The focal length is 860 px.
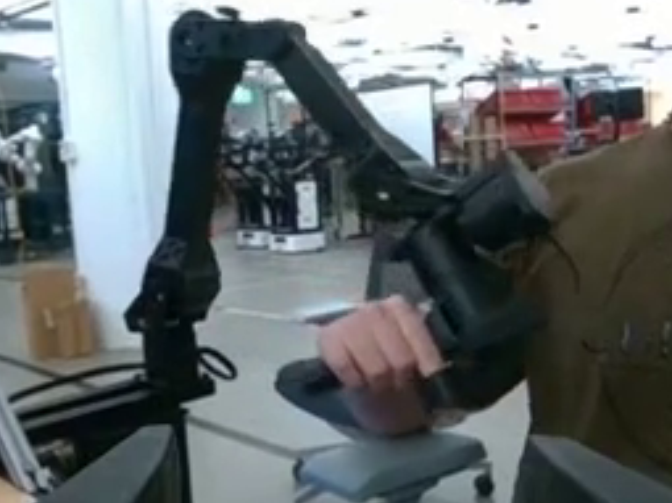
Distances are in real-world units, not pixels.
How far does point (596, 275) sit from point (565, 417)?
0.12 m

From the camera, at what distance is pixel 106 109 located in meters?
4.03

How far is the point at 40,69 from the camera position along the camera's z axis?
4784 mm

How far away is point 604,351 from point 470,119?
4362 millimetres

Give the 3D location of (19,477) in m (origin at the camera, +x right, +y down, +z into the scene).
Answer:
(-0.270, 0.193, 0.696)

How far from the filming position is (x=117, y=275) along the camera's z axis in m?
4.08

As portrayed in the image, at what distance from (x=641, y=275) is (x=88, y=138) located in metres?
3.71

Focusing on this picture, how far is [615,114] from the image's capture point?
5.00 m

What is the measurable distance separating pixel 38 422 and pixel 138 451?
787 mm

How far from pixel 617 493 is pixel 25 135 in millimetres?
5094

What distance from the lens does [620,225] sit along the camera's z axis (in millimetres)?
682

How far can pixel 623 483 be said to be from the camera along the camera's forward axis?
0.09 metres

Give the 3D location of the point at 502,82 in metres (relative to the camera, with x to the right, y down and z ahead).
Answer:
(0.911, -0.929, 4.911)

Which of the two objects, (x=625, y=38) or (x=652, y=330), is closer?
(x=652, y=330)

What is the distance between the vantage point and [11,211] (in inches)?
190.31

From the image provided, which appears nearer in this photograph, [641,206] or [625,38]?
[641,206]

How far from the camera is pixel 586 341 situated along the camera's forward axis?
0.68 metres

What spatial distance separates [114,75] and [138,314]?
10.887 feet

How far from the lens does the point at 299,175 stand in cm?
519.9

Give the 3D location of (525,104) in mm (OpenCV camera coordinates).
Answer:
(1046, -814, 4926)
